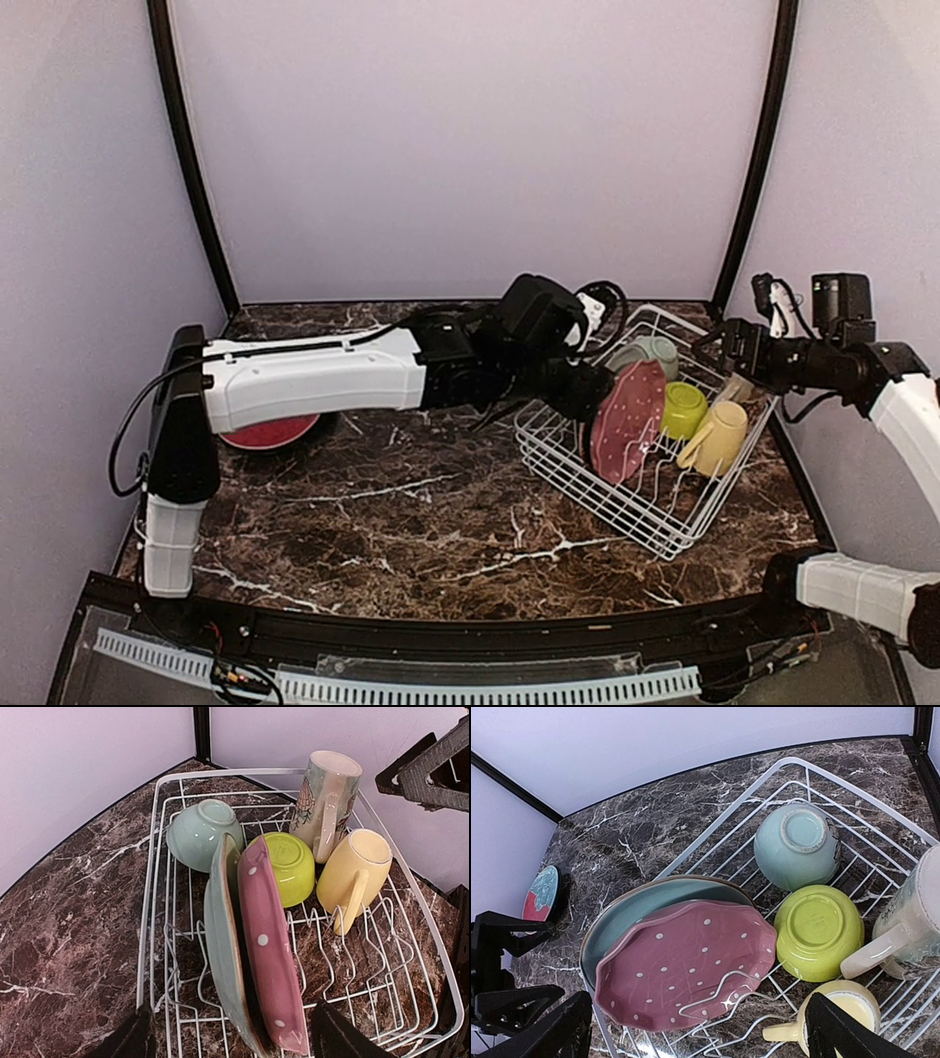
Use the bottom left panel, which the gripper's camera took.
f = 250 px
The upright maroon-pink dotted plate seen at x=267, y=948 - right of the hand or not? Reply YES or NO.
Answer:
YES
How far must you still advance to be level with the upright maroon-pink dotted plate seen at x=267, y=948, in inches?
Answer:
Only counting the approach direction, the upright maroon-pink dotted plate seen at x=267, y=948 is forward of the fingertip plane by 1.8 inches.
